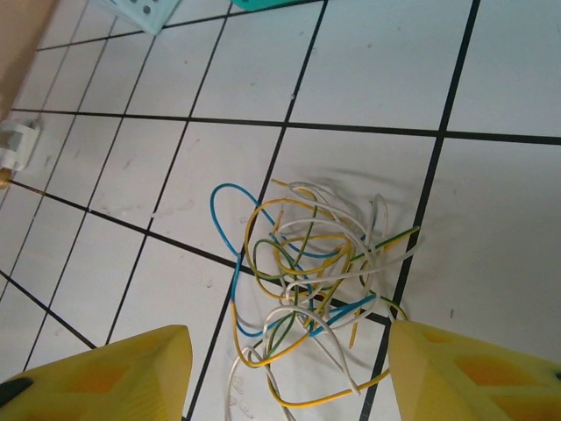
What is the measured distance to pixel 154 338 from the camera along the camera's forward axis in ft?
0.267

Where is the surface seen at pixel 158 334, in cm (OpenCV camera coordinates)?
(-2.9, 2.9, 8.3)

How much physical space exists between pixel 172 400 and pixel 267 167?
17.0 centimetres

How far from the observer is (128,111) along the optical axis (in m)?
0.343

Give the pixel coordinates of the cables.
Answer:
(307, 289)

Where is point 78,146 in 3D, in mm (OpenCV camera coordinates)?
(-222, -74, 377)

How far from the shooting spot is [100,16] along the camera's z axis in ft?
1.446

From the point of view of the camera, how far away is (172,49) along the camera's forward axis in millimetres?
332

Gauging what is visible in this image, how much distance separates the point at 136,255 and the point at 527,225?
25.9 cm

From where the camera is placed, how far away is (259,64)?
264mm

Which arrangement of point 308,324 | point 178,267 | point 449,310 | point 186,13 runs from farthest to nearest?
point 186,13, point 178,267, point 308,324, point 449,310

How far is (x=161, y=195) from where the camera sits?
28.2 centimetres

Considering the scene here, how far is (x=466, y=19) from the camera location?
0.188m

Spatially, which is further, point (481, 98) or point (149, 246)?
point (149, 246)

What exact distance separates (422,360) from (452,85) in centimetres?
16.1

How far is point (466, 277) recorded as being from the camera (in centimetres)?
15.6

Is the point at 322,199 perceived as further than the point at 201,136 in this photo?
No

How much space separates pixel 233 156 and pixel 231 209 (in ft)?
0.133
